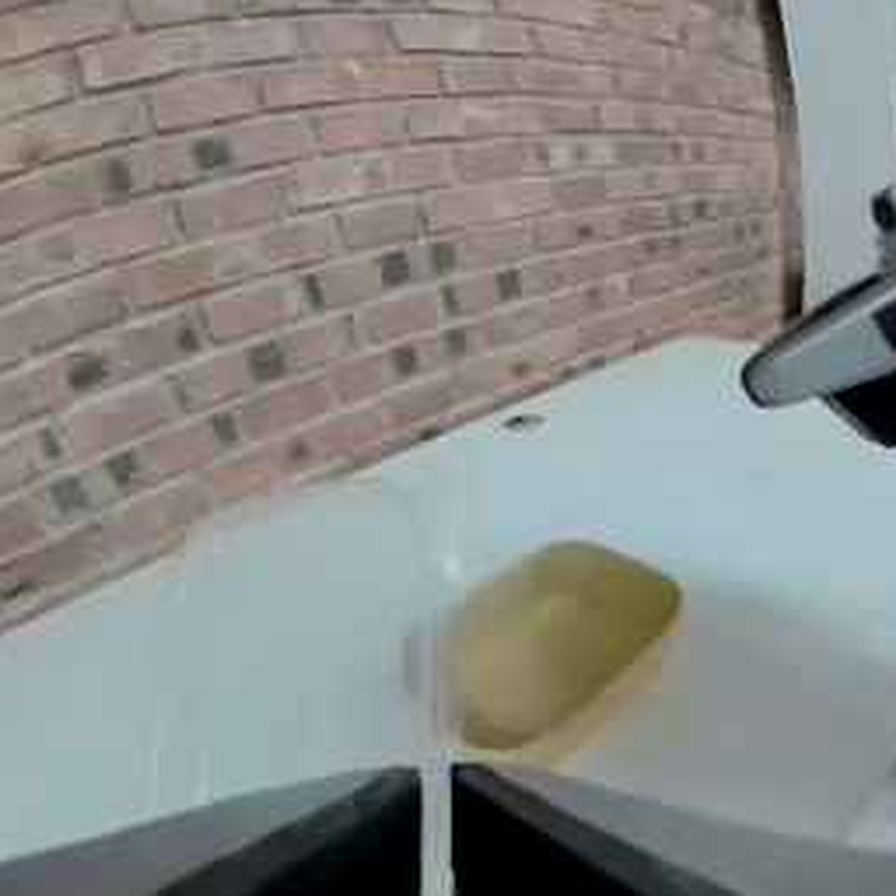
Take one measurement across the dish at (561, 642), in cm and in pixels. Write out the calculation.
True span ~ 16.4 cm
Edge pixels: (458, 738), (636, 560)
Span in the image = sqrt((636 - 458)**2 + (738 - 560)**2) = 252 px
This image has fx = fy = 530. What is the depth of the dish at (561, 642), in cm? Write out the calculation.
Depth = focal length * true span / span in the image = 530 * 16.4 / 252 = 34.5 cm
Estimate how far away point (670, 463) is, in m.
0.533
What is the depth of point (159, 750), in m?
0.330
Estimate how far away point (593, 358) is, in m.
0.875
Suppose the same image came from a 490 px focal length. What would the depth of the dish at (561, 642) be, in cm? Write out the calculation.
Depth = focal length * true span / span in the image = 490 * 16.4 / 252 = 31.9 cm
